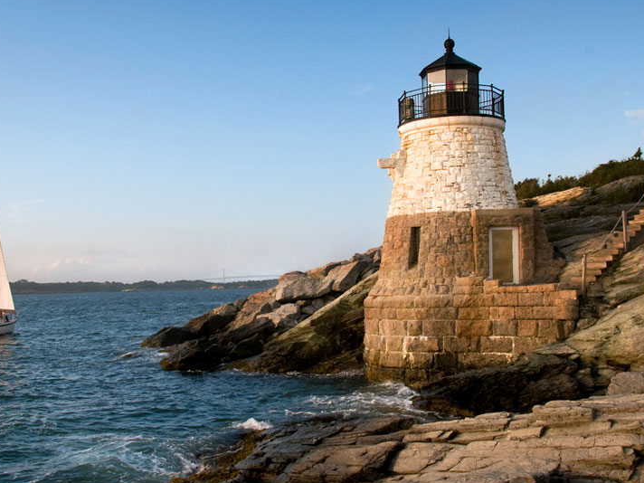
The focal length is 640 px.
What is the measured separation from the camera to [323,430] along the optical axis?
1179 cm

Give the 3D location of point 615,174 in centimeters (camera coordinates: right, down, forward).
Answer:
(1112, -254, 2450)

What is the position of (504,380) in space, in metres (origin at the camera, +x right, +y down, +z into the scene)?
(4.12, 3.14, 14.47)

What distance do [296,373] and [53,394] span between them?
26.6 ft

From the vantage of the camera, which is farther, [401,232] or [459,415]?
[401,232]

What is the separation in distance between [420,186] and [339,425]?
897 cm

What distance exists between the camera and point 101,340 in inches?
1584

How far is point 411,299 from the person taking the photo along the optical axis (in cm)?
1822

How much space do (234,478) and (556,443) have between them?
5.17 metres

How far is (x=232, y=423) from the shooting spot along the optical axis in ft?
50.7

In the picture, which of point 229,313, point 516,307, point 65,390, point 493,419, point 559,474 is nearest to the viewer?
point 559,474

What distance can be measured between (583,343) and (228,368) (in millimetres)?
13396

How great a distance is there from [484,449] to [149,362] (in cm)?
2095

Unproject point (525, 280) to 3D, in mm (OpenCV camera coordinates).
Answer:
(5744, 1119, 18199)

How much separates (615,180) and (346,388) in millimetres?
13241

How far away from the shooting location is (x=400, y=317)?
18327 millimetres

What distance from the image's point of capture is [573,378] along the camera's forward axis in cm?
1404

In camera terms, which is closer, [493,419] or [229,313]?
[493,419]

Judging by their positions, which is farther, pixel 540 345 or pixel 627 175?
pixel 627 175

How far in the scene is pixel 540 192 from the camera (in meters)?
27.4

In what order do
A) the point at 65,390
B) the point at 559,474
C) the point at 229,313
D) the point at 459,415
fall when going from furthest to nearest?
1. the point at 229,313
2. the point at 65,390
3. the point at 459,415
4. the point at 559,474

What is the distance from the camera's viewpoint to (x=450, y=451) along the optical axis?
9.69 meters

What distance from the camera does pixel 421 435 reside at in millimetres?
10408
